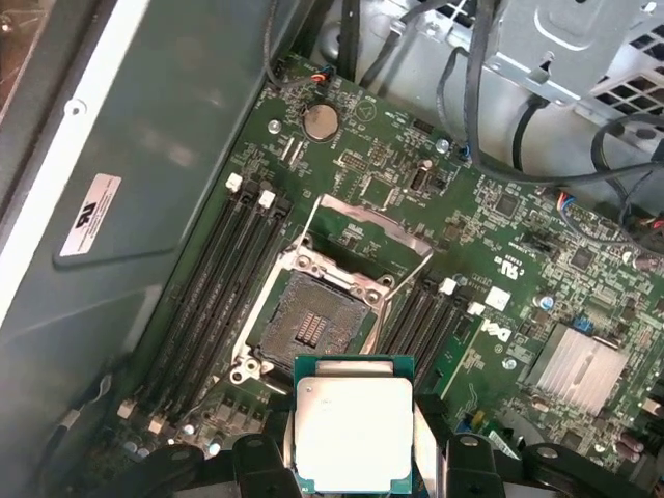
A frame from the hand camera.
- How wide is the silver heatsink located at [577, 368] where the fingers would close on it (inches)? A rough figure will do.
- around 2 inches
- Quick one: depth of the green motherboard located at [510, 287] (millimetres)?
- around 258 millimetres
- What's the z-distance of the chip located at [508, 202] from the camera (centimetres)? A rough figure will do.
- around 25 centimetres
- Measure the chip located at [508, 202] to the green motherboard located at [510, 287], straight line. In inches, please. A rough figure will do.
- around 2 inches
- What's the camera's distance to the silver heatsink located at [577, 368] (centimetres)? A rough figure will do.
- around 25 centimetres
